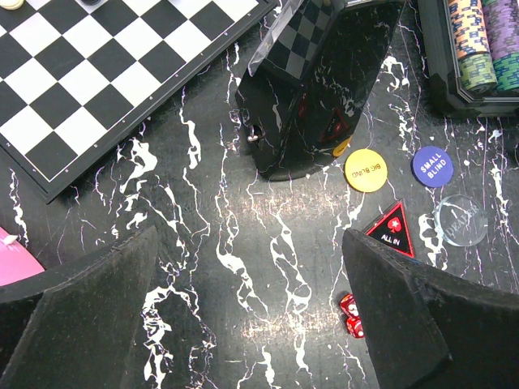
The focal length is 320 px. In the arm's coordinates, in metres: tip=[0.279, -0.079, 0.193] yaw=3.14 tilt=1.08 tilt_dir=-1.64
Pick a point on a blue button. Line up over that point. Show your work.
Blue button: pixel (433, 169)
Spot straight below the gripper: (231, 249)
Offset right in the image ≈ 0.224 m
Offset up in the image ≈ 0.089 m
Image right, in the arm's axes = (cos(yaw), sin(yaw)) = (cos(3.14), sin(3.14)) = (-1.000, 0.002)
Image up, in the arm's axes = (-sin(yaw), cos(yaw)) = (-0.002, -1.000)
Move = offset right × image right + offset up × image up = 0.224 × (-1.000, 0.002) + 0.089 × (-0.002, -1.000) = (-0.224, -0.089) m
Target = tip + move = (0.279, -0.079) + (-0.224, -0.089) = (0.055, -0.168) m
Distance to move = √((-0.224)² + (-0.089)²) = 0.241 m
Lined up before moving (within 0.02 m)? 0.241 ≥ 0.02, so no
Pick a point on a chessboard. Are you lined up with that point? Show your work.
Chessboard: pixel (87, 70)
Spot straight below the gripper: (231, 249)
Offset right in the image ≈ -0.148 m
Offset up in the image ≈ 0.174 m
Image right, in the arm's axes = (cos(yaw), sin(yaw)) = (cos(3.14), sin(3.14)) = (-1.000, 0.002)
Image up, in the arm's axes = (-sin(yaw), cos(yaw)) = (-0.002, -1.000)
Move = offset right × image right + offset up × image up = -0.148 × (-1.000, 0.002) + 0.174 × (-0.002, -1.000) = (0.148, -0.174) m
Target = tip + move = (0.279, -0.079) + (0.148, -0.174) = (0.427, -0.253) m
Distance to move = √(0.148² + (-0.174)²) = 0.228 m
Lined up (within 0.02 m)? 0.228 ≥ 0.02, so no
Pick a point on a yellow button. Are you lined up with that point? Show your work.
Yellow button: pixel (365, 166)
Spot straight below the gripper: (231, 249)
Offset right in the image ≈ 0.144 m
Offset up in the image ≈ 0.090 m
Image right, in the arm's axes = (cos(yaw), sin(yaw)) = (cos(3.14), sin(3.14)) = (-1.000, 0.002)
Image up, in the arm's axes = (-sin(yaw), cos(yaw)) = (-0.002, -1.000)
Move = offset right × image right + offset up × image up = 0.144 × (-1.000, 0.002) + 0.090 × (-0.002, -1.000) = (-0.144, -0.090) m
Target = tip + move = (0.279, -0.079) + (-0.144, -0.090) = (0.135, -0.169) m
Distance to move = √((-0.144)² + (-0.090)²) = 0.170 m
Lined up (within 0.02 m)? 0.170 ≥ 0.02, so no
